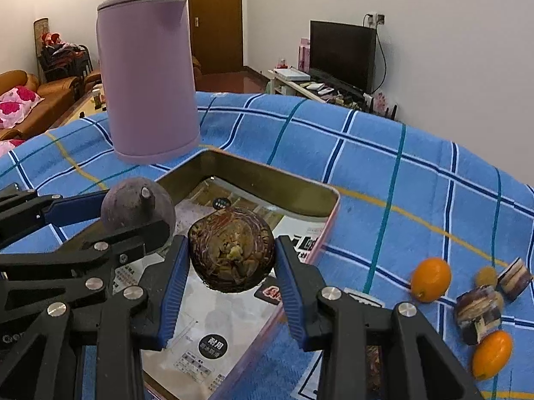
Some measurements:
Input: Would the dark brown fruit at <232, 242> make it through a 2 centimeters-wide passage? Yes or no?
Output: no
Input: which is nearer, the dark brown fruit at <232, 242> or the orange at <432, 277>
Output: the dark brown fruit
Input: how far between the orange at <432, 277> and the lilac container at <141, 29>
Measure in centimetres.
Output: 37.6 centimeters
